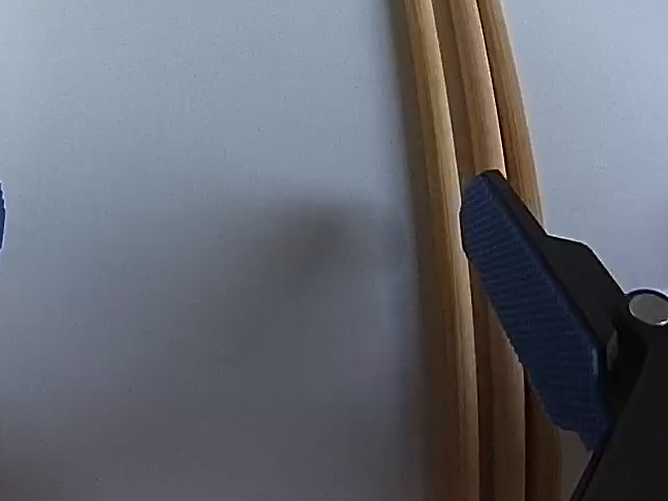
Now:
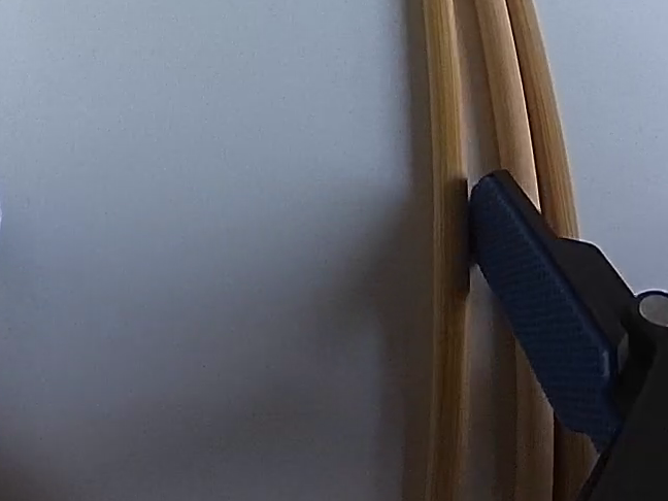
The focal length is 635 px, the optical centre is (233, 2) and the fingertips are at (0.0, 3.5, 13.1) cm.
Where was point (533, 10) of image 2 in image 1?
[504, 26]
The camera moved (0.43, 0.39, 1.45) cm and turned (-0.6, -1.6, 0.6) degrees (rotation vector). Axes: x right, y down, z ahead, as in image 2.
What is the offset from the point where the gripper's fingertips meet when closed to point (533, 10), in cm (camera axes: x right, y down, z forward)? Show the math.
Match in image 1: (504, 26)
Lens distortion: too large to triangulate
Estimated depth ~ 13.7 cm
Right of the camera ~ 7.0 cm
Down from the camera ~ 0.2 cm
From the fingertips = (right, down, depth) - fingertips = (7.0, 0.2, 13.7) - (0.0, 3.5, 13.1) = (7.0, -3.3, 0.6) cm
If I closed now, would that point be between the fingertips? no
